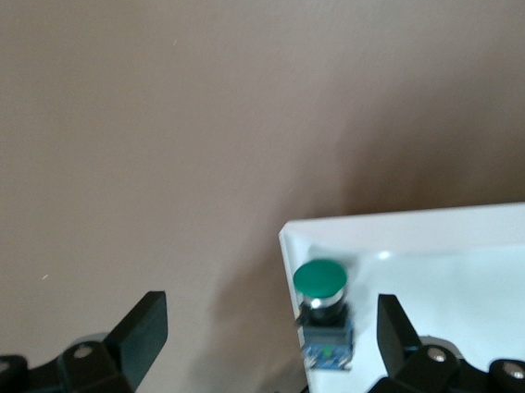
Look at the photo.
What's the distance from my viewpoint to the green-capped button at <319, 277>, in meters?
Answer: approximately 0.248 meters
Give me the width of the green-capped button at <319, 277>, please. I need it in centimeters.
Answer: approximately 3.6 centimeters
